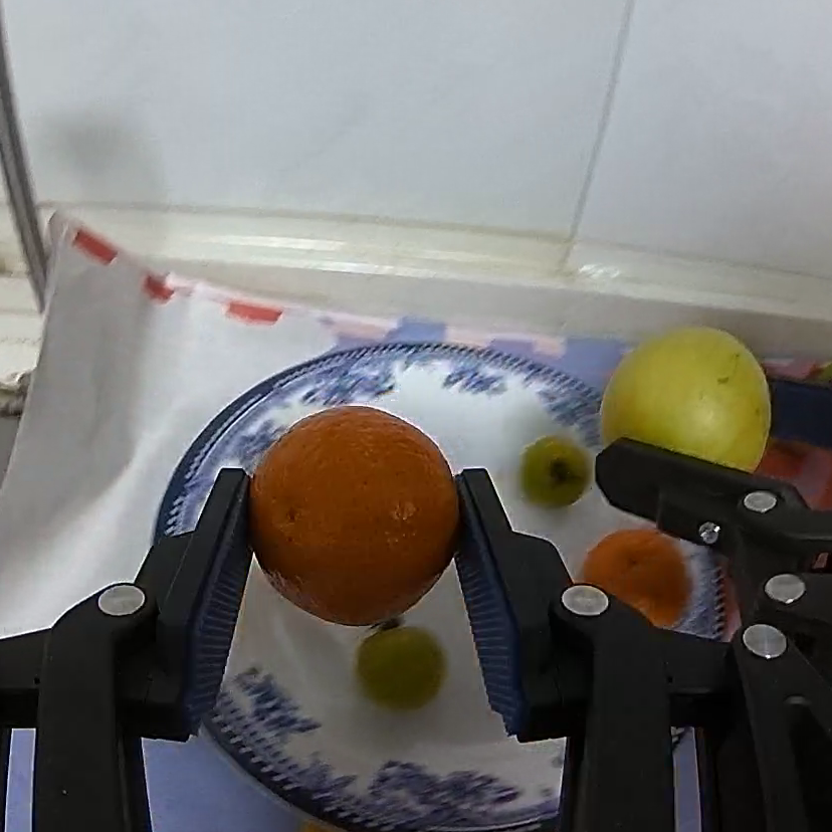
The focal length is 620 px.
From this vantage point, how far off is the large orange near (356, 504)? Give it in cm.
10.2 cm

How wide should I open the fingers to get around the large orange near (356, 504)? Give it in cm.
3.9 cm

